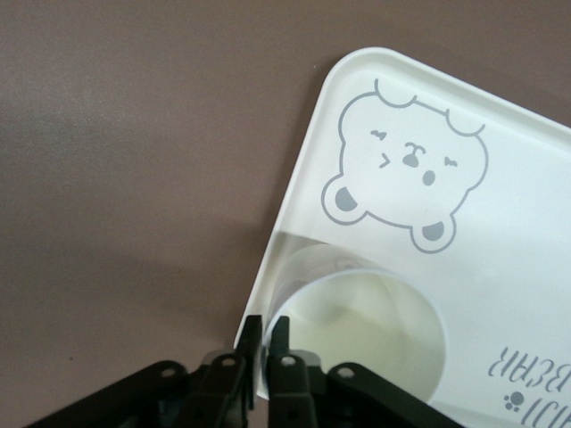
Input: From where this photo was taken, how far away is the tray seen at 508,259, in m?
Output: About 0.232 m.
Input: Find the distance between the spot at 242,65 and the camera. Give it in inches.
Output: About 7.9 in.
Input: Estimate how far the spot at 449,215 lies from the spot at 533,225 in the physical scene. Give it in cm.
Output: About 6.2 cm.
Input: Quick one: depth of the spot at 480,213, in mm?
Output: About 225 mm.
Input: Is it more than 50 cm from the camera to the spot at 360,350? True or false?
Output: False.
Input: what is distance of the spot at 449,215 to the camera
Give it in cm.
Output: About 22.2 cm.
